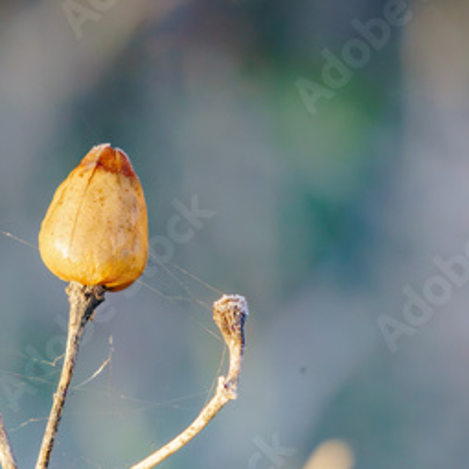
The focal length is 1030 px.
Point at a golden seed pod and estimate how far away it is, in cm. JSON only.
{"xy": [98, 223], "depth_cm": 10.5}
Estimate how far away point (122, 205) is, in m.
0.107
